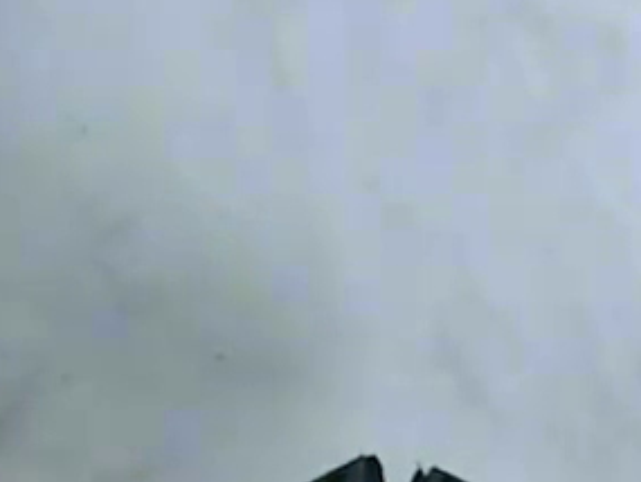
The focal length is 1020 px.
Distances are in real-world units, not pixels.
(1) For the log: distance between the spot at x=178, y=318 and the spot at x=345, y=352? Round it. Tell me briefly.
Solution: roughly 3 cm
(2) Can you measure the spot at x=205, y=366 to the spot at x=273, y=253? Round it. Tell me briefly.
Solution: Around 2 cm, point to point.
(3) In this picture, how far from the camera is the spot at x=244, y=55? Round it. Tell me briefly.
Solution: About 15 cm from the camera.
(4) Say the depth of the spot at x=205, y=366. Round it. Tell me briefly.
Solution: About 16 cm from the camera.
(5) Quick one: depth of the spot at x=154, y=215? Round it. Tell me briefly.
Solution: 16 cm or so.
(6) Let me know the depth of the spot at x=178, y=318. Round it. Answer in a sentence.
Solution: The spot at x=178, y=318 sits about 16 cm away.
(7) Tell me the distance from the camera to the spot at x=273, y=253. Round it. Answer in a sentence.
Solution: The spot at x=273, y=253 sits about 16 cm away.
